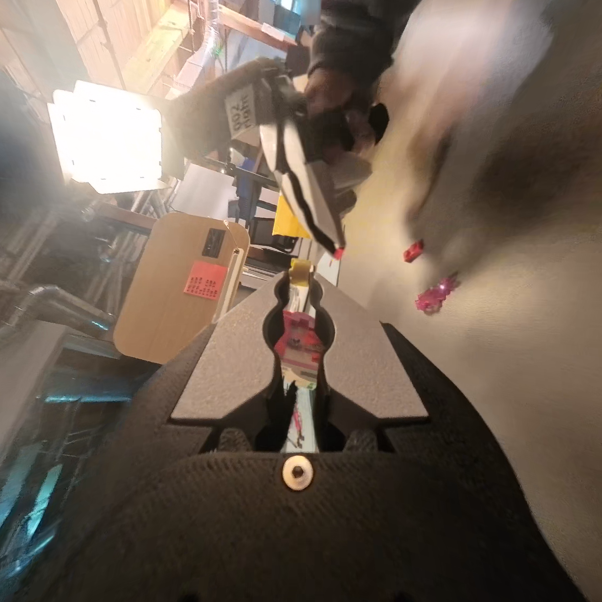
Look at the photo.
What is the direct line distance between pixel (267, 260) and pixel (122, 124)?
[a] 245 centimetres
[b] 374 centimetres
[a] 245 centimetres
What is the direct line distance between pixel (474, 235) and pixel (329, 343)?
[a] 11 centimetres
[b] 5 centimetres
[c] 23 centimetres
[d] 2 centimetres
[a] 11 centimetres
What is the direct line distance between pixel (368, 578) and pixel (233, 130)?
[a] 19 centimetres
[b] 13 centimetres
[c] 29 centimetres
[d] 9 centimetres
[c] 29 centimetres
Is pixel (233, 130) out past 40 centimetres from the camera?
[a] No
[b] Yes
[a] No
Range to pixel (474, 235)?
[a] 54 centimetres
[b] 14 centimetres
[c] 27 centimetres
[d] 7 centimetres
[b] 14 centimetres
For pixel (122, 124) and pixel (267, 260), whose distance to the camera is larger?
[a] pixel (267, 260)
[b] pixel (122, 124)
[a] pixel (267, 260)
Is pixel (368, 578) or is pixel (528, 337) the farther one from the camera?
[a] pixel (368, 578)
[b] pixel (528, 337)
[b] pixel (528, 337)
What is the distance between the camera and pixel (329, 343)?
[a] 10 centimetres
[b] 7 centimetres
[a] 10 centimetres
